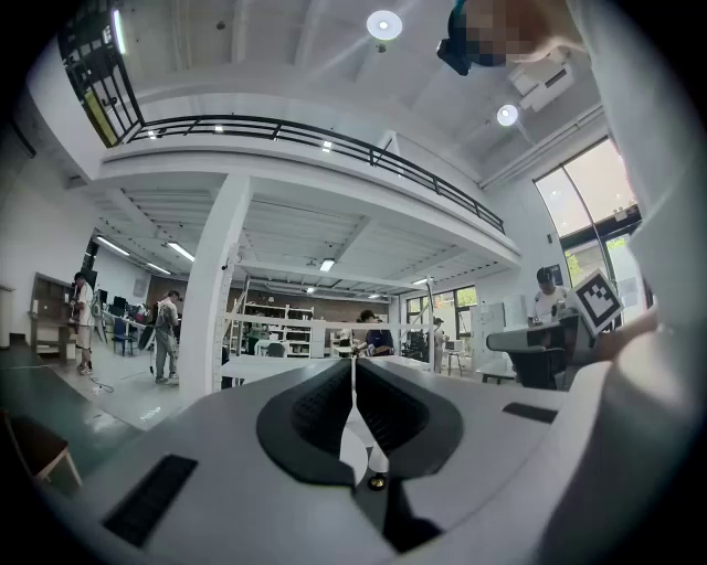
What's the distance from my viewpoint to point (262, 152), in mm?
Maybe 1257mm.
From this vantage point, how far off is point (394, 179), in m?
About 1.721m from the camera.
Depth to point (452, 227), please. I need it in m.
Close to 2.063m.
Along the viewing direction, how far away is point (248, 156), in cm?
That's 125.3cm.
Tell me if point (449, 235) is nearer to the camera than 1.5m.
No
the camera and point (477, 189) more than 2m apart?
Yes
